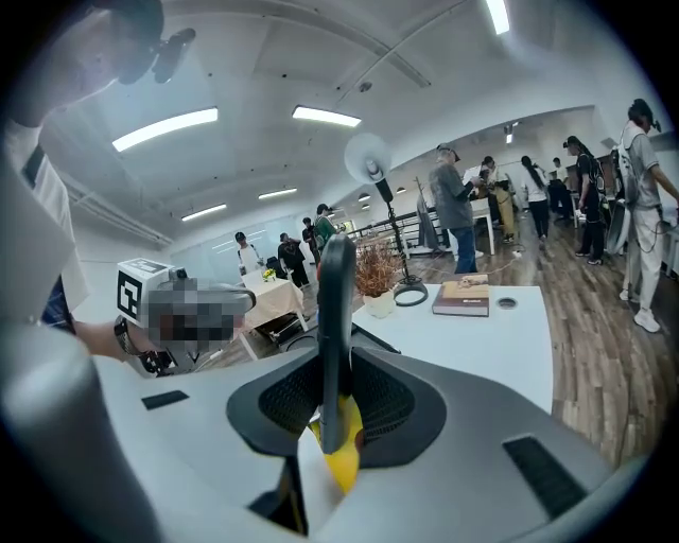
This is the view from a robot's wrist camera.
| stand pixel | (396, 230) |
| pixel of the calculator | no calculator in view |
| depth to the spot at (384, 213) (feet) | 15.9 |
